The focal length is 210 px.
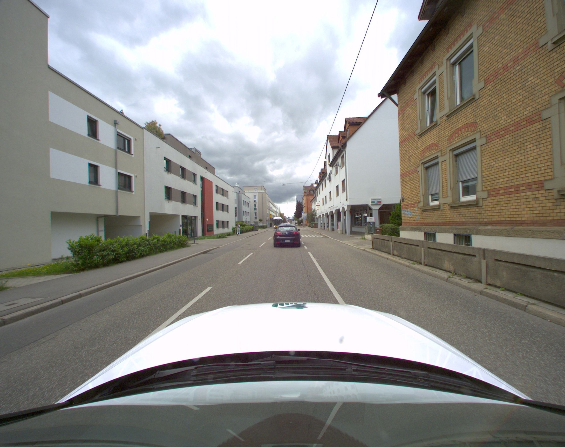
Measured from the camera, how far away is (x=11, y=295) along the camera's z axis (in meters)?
4.80

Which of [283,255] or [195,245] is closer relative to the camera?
[283,255]

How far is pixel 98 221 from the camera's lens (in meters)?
14.6

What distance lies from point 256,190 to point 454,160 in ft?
219

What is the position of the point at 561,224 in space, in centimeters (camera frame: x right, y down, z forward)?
(611, 4, 469)

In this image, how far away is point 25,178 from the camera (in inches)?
379

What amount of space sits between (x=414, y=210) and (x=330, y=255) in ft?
15.3

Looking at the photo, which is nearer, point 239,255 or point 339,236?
point 239,255

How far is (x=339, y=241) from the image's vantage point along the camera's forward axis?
16.9 m

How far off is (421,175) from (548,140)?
4.67 m

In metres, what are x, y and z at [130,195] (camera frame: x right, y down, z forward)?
(-11.83, -1.98, 16.04)

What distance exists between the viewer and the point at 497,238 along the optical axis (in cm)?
607

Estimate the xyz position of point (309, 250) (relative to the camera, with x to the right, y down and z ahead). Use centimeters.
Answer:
(125, 151, 1138)

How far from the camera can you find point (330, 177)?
105 feet

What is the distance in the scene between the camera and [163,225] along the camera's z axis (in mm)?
23109

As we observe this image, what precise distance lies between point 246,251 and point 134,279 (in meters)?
5.77

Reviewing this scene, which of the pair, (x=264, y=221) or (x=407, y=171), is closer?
(x=407, y=171)

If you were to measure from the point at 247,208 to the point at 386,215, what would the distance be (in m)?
40.0

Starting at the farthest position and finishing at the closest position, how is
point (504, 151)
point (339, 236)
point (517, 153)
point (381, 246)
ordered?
point (339, 236) → point (381, 246) → point (504, 151) → point (517, 153)

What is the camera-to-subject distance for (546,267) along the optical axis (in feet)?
11.8

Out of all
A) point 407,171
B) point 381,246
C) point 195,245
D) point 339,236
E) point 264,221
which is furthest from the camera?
point 264,221

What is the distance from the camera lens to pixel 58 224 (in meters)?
12.2

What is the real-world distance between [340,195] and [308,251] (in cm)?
1569
